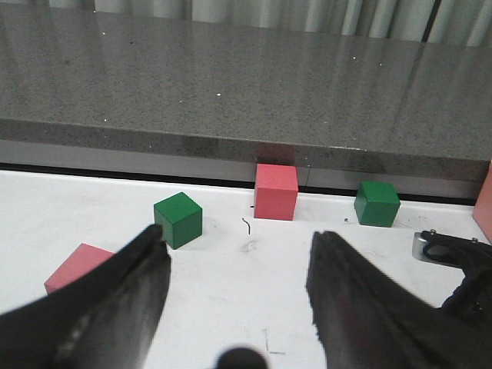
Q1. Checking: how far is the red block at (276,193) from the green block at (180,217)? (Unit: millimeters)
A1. 140 millimeters

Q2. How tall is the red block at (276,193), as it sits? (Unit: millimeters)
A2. 61 millimeters

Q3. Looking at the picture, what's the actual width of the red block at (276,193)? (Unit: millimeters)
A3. 60 millimeters

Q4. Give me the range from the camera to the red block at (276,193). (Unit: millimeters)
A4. 536 millimeters

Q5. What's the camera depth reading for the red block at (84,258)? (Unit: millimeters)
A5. 408 millimeters

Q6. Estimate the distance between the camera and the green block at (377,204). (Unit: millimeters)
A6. 548 millimeters

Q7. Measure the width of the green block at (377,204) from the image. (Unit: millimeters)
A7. 66 millimeters

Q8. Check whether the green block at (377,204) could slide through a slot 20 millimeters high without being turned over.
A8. no

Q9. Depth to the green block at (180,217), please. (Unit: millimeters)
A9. 487 millimeters

